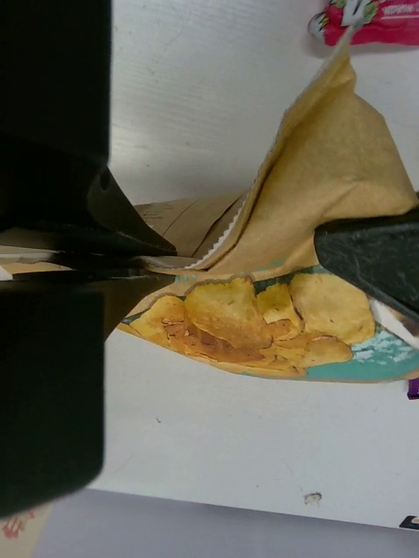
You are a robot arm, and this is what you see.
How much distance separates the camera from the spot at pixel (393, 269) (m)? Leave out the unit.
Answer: 0.100
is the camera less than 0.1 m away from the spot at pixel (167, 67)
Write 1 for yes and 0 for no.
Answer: 0
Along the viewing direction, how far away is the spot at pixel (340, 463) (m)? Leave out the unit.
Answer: 0.461
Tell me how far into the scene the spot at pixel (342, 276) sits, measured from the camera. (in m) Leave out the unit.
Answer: 0.109
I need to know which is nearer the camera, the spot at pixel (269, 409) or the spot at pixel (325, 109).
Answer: spot at pixel (325, 109)
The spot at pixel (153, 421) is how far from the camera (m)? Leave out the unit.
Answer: 0.428
